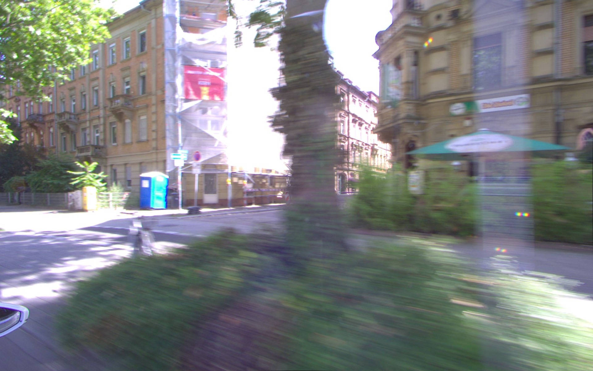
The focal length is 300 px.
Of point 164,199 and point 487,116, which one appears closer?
point 487,116

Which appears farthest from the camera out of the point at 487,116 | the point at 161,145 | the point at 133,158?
the point at 133,158

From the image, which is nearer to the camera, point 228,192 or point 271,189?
point 228,192

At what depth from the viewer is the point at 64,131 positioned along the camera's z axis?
3235 cm

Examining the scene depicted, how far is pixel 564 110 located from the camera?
36.9ft

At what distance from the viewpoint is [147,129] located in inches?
975

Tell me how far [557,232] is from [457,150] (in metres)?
3.33

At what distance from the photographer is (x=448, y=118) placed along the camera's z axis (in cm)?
1308

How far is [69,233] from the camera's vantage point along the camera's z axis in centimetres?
988

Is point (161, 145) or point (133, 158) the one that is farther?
point (133, 158)

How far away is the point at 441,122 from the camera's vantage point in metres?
13.1

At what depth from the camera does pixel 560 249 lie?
22.0 feet

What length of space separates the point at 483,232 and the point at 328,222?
18.7 feet

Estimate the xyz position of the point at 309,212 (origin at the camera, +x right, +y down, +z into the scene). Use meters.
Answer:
(0.13, 0.21, 3.04)

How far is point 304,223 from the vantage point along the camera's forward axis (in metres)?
3.06

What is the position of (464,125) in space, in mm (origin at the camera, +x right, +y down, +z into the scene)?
(7060, -2650, 12755)

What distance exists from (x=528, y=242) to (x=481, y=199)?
1383 millimetres

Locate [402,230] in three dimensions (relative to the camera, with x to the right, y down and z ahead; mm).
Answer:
(2954, 1043, 8439)

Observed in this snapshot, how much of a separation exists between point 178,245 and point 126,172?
22348mm

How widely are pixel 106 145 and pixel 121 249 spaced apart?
985 inches

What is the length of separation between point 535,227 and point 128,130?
28.6 m

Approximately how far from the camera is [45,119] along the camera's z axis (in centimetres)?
3482

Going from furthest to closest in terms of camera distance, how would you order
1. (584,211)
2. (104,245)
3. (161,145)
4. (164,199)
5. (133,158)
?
(133,158), (161,145), (164,199), (104,245), (584,211)
